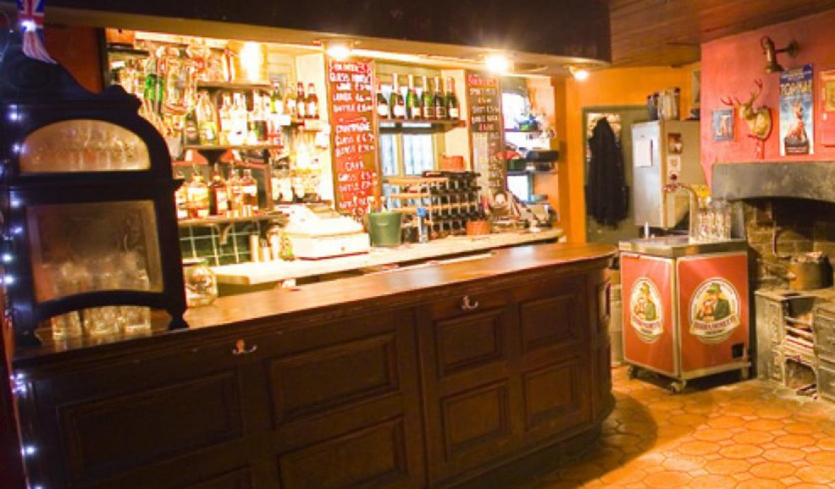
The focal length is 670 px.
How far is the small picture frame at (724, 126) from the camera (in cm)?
516.0
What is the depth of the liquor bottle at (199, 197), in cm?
454.7
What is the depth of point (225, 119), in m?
4.676
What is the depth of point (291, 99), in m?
5.246
